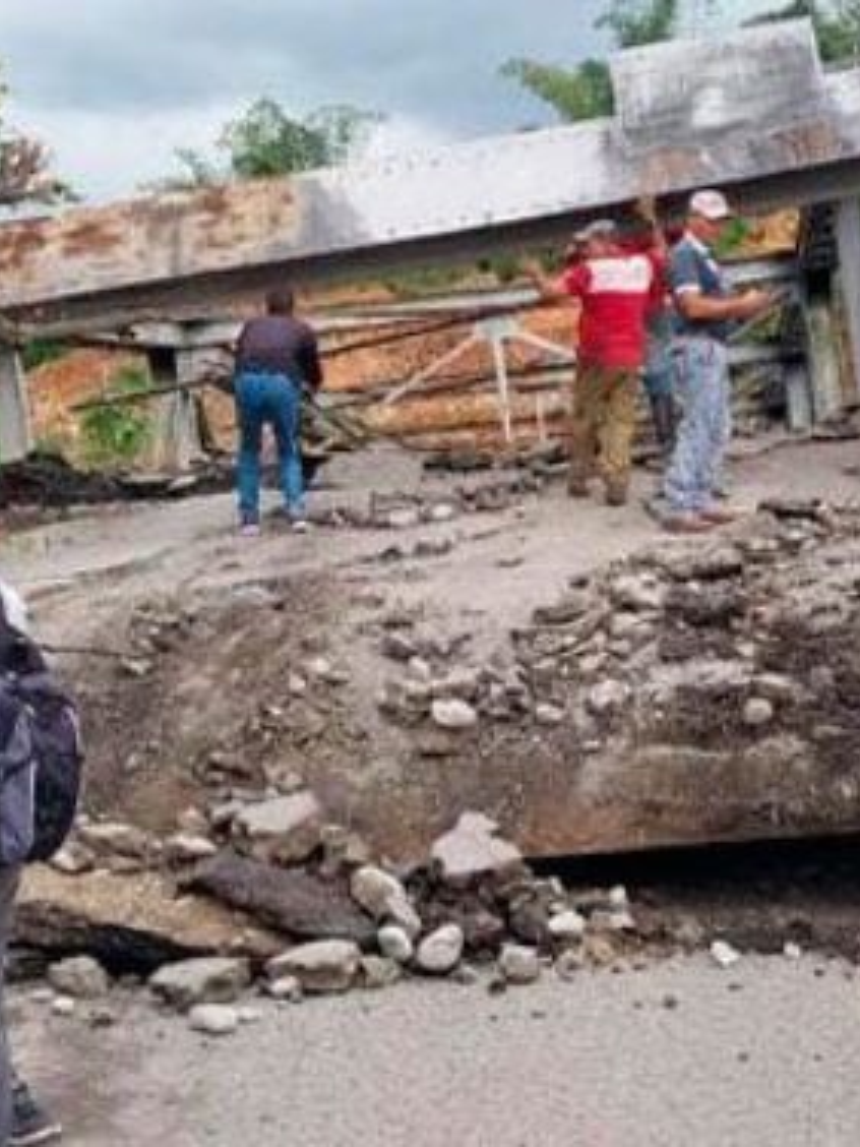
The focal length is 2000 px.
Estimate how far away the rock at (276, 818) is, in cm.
708.2
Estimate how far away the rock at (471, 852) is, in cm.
679.7
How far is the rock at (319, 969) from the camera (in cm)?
628.1
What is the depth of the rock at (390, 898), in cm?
665.2
